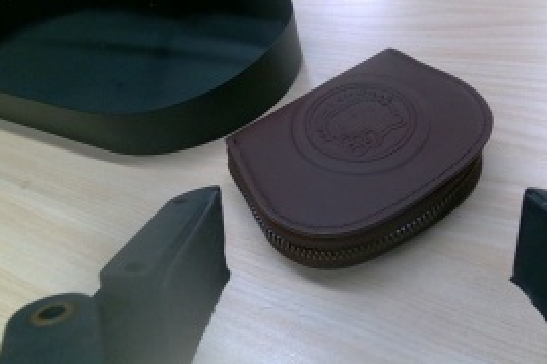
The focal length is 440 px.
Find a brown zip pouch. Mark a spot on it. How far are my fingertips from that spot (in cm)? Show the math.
Where the fingertips would meet: pixel (365, 212), depth ≈ 11.2 cm
Brown zip pouch: pixel (356, 163), depth ≈ 17.7 cm
Ahead = object depth − fingertip depth = 17.7 − 11.2 = 6.5 cm
Right of the fingertips ≈ 0.2 cm
Down from the fingertips ≈ -1.6 cm
Straight-line distance = √(ahead² + right² + down²) = √(6.5² + 0.2² + (-1.6)²) = 6.7 cm
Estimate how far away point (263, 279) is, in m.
0.178
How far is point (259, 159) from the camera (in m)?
0.187
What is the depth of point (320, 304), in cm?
16.8
